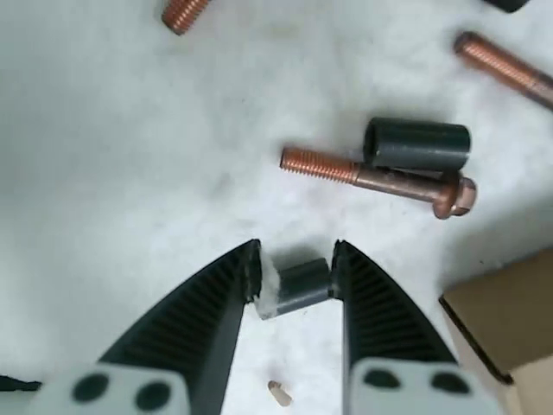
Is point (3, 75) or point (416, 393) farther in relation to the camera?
point (3, 75)

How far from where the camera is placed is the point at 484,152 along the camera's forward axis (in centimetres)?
14.6

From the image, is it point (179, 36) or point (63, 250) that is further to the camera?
point (63, 250)

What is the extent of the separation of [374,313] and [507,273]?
99 mm

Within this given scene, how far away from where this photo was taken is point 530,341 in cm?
13.9

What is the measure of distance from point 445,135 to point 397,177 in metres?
0.021

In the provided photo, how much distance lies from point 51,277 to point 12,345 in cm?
4.1

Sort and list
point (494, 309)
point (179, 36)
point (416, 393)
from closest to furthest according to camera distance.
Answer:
point (416, 393) → point (179, 36) → point (494, 309)

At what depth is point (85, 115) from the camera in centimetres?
13.8

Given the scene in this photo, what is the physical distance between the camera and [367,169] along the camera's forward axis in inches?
5.58

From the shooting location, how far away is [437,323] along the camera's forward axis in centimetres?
17.4

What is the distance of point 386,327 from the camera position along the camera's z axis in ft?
0.305

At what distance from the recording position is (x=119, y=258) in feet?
0.518

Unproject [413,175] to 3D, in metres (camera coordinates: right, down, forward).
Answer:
(0.047, -0.012, 0.144)

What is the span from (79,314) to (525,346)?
175mm

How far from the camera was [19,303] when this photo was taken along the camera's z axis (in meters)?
0.163

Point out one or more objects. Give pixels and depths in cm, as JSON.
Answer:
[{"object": "short black sleeve", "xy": [298, 286], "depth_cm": 15.6}, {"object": "bolt", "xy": [371, 177], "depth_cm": 14.1}]

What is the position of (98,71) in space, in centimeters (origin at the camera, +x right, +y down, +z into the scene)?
(-6.3, -4.6, 13.3)
